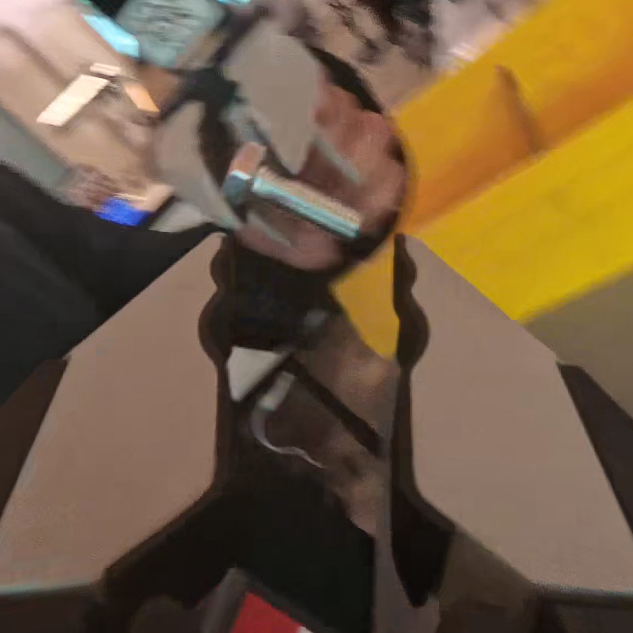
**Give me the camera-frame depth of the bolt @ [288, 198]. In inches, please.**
About 6.2 in from the camera.

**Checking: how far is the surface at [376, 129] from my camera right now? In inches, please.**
About 10.2 in.

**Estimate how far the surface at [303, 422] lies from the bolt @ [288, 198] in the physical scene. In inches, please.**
Just about 79.4 in.

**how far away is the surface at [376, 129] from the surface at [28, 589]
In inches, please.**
That's roughly 9.2 in.

